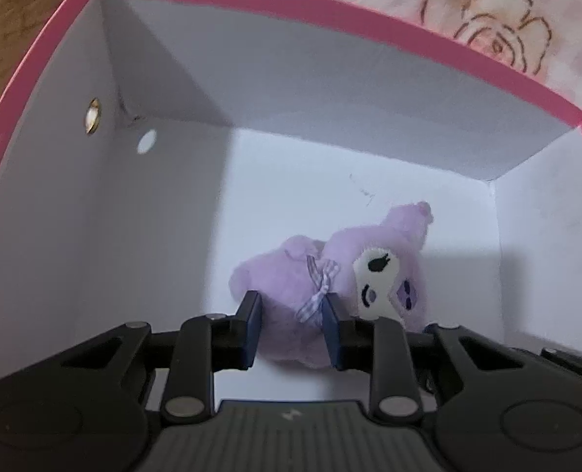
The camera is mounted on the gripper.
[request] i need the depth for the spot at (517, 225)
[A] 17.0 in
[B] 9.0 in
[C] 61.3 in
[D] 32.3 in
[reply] [B] 9.0 in
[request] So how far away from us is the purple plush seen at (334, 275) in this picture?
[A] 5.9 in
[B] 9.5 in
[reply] [A] 5.9 in
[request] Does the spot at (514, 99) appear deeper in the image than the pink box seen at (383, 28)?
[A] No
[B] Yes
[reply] [B] Yes
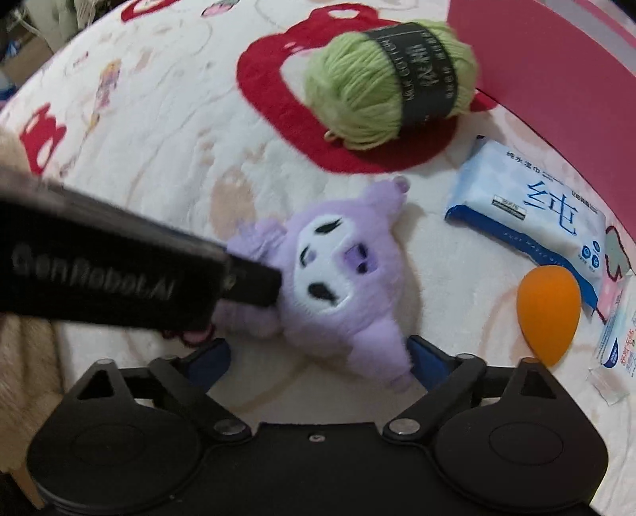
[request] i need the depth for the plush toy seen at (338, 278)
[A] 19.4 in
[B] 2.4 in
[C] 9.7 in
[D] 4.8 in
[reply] [D] 4.8 in
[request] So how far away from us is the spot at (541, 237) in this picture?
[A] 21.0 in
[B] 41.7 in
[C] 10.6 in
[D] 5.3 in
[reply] [D] 5.3 in
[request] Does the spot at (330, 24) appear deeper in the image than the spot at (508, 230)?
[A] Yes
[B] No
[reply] [A] Yes
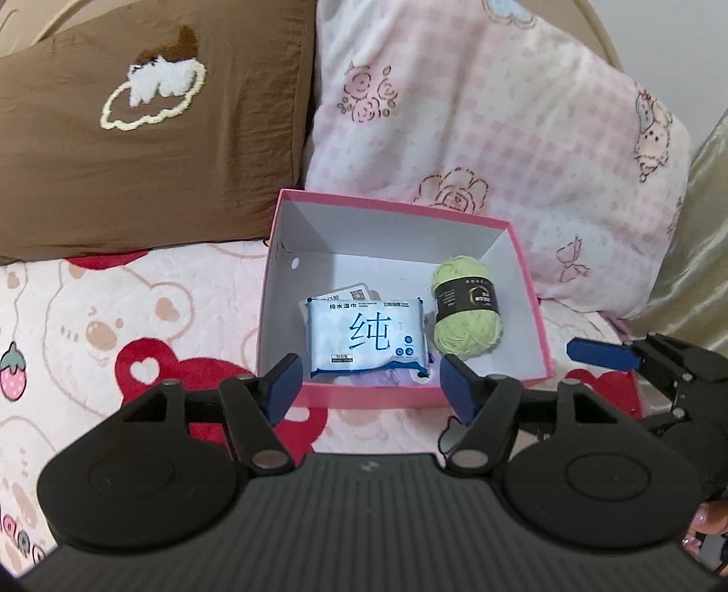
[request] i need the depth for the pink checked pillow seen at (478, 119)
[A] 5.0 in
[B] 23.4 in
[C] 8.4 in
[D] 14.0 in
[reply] [D] 14.0 in
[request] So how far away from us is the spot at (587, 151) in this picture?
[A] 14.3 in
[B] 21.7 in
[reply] [A] 14.3 in
